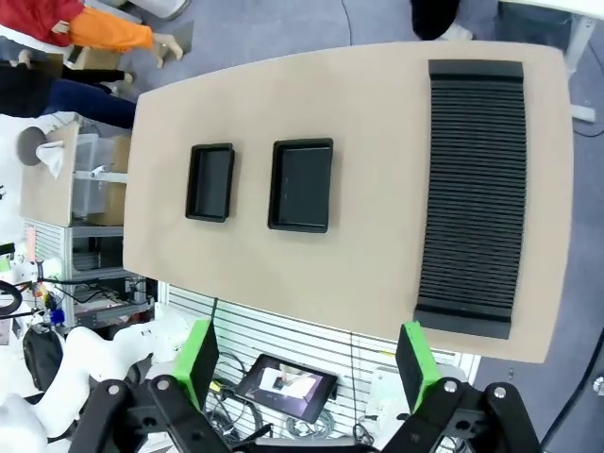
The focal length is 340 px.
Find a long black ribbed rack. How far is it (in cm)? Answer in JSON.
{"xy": [477, 193], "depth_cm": 52.8}
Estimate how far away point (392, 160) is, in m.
0.62
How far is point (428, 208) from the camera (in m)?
0.57
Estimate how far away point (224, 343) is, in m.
1.02
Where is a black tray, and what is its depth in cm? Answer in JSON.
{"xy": [298, 208], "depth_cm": 71.6}
